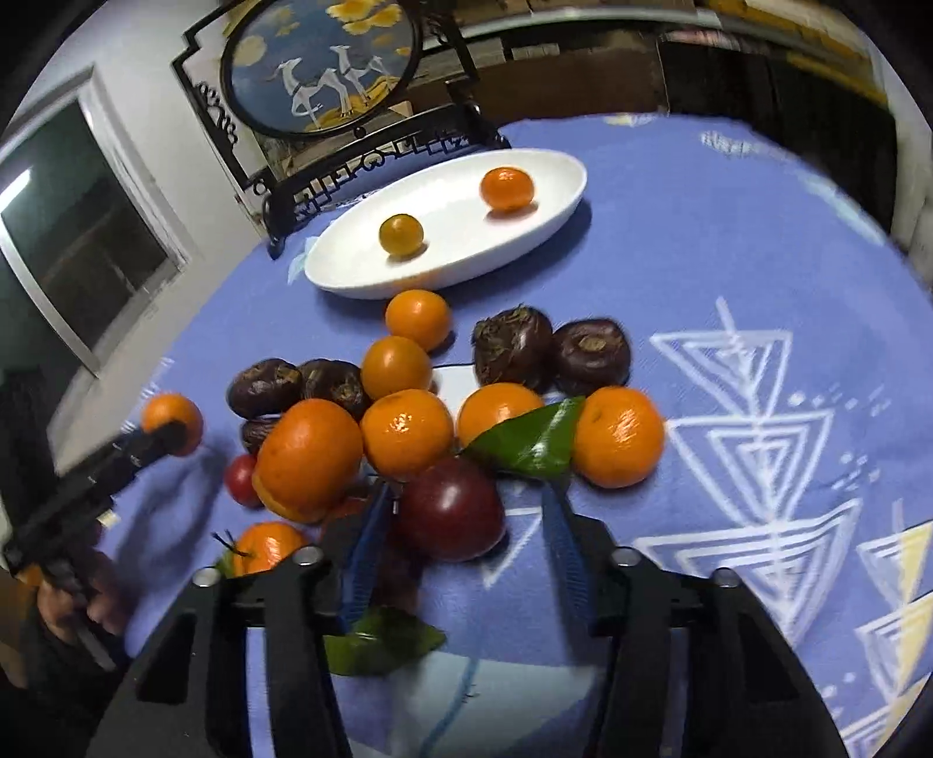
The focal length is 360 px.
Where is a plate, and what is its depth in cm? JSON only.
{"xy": [467, 241], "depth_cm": 27.2}
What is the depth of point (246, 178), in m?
0.405
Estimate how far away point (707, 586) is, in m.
0.064
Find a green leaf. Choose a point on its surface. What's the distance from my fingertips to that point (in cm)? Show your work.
Where the fingertips would meet: at (472, 496), depth ≈ 12.9 cm
Green leaf: at (532, 443), depth ≈ 12.1 cm
Forward = object depth - fingertip depth = 12.1 - 12.9 = -0.8 cm
Right of the fingertips ≈ 2.1 cm
Down from the fingertips ≈ -2.1 cm
Total distance = √(forward² + right² + down²) = √((-0.8)² + 2.1² + (-2.1)²) = 3.1 cm
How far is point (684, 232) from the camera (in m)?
0.212
